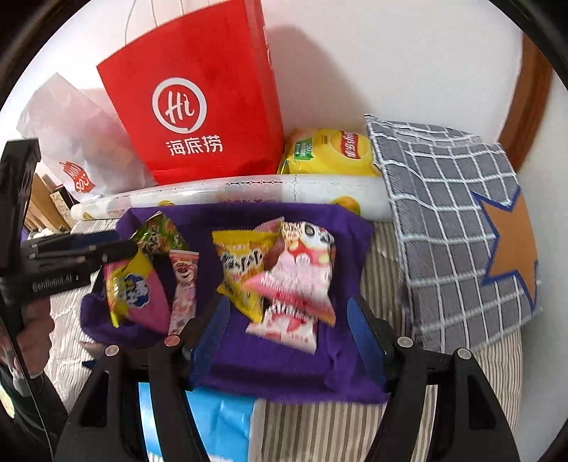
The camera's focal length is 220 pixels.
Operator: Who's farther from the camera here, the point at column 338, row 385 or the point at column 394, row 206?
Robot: The point at column 394, row 206
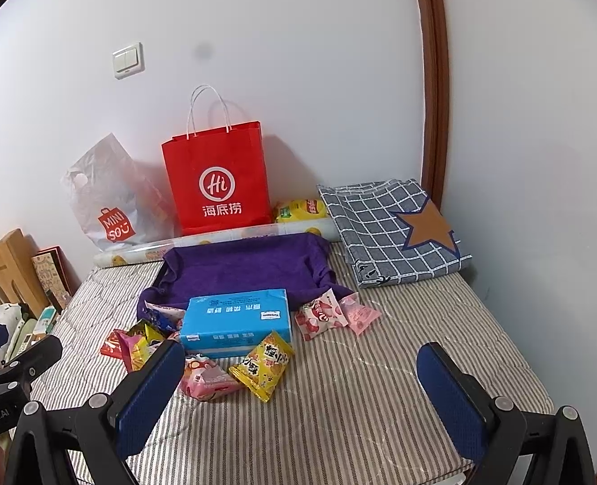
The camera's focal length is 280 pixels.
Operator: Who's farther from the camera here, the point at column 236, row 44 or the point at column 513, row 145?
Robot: The point at column 236, row 44
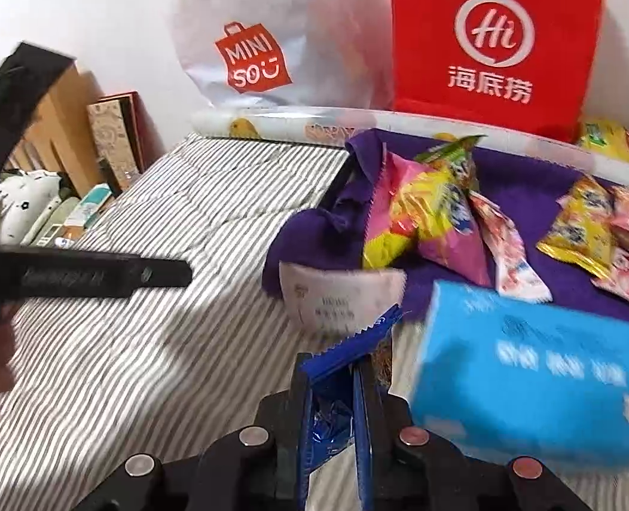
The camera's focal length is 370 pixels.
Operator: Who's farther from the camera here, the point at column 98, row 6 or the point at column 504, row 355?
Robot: The point at column 98, row 6
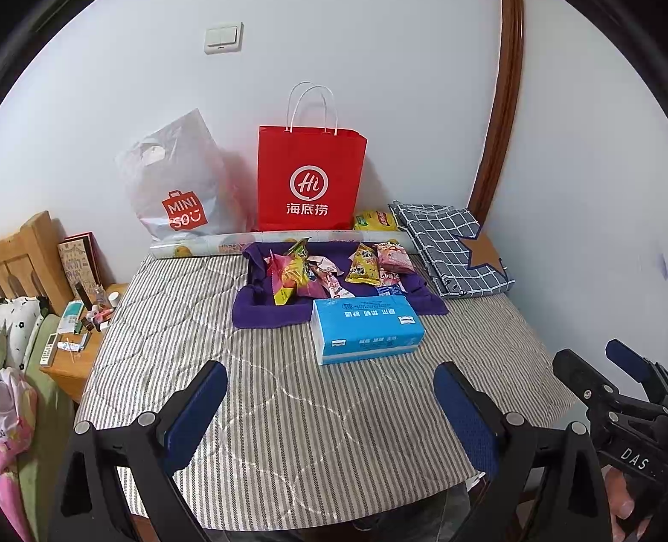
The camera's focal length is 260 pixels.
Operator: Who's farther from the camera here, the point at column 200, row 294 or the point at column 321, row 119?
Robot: The point at column 321, row 119
